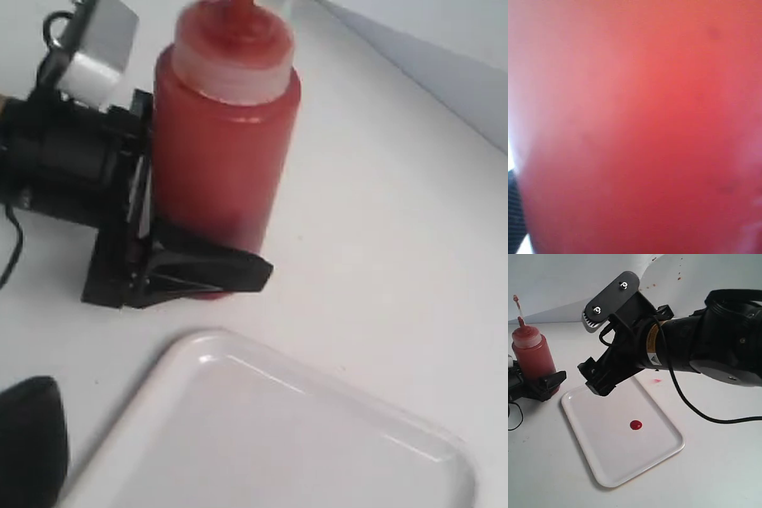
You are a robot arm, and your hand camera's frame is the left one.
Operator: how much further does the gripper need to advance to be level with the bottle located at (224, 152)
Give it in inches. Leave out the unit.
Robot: 7.5
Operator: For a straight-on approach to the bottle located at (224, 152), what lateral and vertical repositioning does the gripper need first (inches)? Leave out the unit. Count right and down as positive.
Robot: (-1.5, -1.1)
